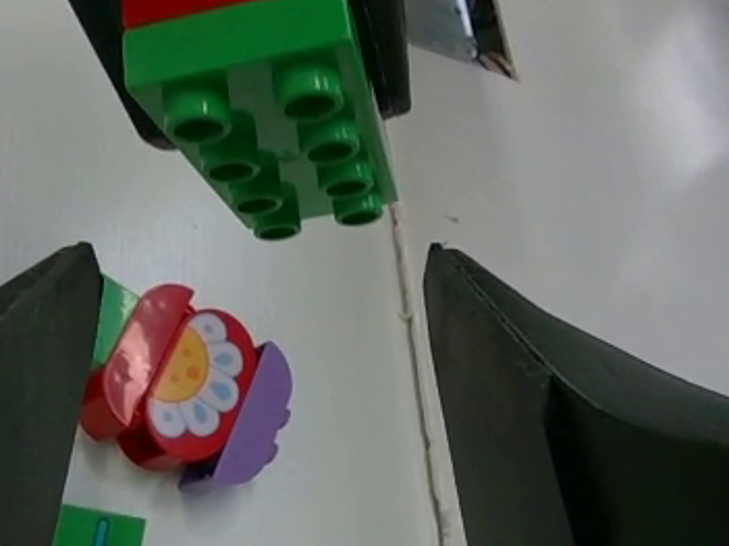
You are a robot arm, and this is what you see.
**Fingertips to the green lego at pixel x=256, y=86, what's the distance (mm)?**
Close to 48 mm.

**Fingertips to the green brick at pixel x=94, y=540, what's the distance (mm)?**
Close to 178 mm.

